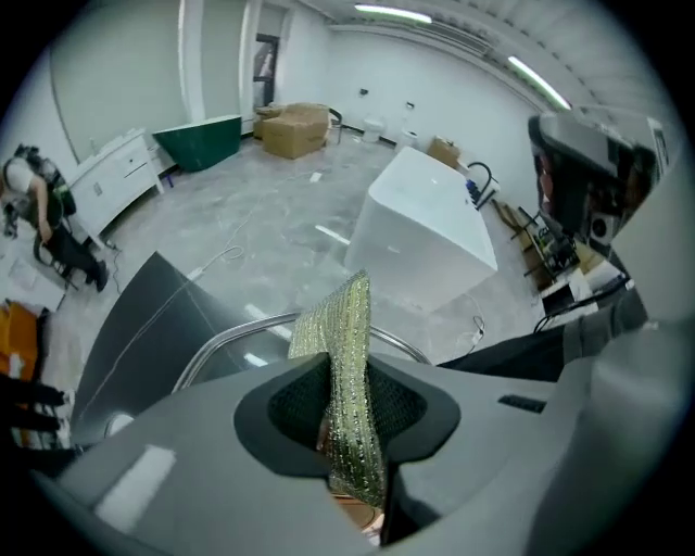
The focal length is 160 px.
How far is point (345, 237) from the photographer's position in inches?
53.09

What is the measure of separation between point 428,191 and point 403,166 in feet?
1.022

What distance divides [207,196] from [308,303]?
5.281ft

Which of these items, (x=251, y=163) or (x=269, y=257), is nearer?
(x=269, y=257)

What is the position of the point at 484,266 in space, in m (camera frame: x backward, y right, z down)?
(-0.685, 0.707, -0.042)

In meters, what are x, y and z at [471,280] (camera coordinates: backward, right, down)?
(-0.788, 0.709, 0.033)

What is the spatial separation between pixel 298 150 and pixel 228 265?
6.074 ft

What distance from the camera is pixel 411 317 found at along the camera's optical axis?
1.091 meters

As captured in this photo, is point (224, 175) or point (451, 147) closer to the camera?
point (224, 175)

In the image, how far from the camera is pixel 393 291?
1.134 meters

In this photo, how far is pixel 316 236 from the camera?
1.294 metres

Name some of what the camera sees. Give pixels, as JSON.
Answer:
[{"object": "green glittery scrubbing cloth", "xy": [340, 354]}]

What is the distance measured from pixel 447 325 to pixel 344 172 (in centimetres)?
211.1

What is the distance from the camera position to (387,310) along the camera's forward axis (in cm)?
109.0

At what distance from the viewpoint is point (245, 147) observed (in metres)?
2.018

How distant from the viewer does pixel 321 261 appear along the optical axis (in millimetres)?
1186

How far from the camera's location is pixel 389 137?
324.7 centimetres

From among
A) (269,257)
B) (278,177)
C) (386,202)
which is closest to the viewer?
(386,202)
